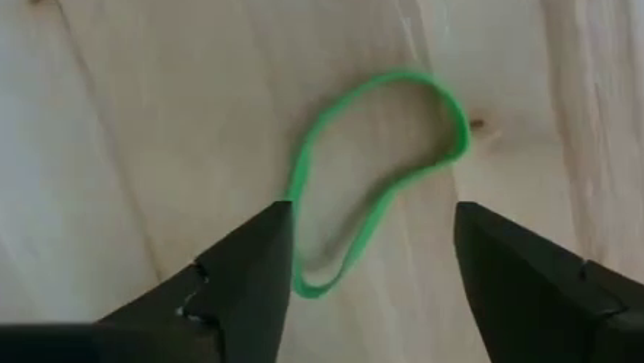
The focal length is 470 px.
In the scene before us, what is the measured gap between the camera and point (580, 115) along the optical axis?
0.13 metres

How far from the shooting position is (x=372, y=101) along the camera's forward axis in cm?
13.1

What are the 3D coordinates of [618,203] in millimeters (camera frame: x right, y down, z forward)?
(91, 7, 143)

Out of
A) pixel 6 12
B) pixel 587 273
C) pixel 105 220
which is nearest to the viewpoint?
pixel 587 273

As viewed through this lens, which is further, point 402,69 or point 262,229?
point 402,69

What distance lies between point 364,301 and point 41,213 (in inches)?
3.99

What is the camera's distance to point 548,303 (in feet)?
0.23

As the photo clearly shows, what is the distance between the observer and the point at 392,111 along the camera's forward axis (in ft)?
0.43

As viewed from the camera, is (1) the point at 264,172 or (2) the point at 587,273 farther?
(1) the point at 264,172

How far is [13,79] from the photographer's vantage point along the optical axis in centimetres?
12.8

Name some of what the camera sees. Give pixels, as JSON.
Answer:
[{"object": "green rubber band", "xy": [378, 178]}]

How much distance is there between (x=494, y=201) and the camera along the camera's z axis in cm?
14.2

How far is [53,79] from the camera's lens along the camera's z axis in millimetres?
128

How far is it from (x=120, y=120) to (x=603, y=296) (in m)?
0.12

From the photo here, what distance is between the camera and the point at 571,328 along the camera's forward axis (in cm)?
6.6

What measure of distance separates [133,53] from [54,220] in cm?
5.7

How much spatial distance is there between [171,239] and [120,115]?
1.56 inches

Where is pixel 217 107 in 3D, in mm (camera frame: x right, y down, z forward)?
(-29, -21, 131)
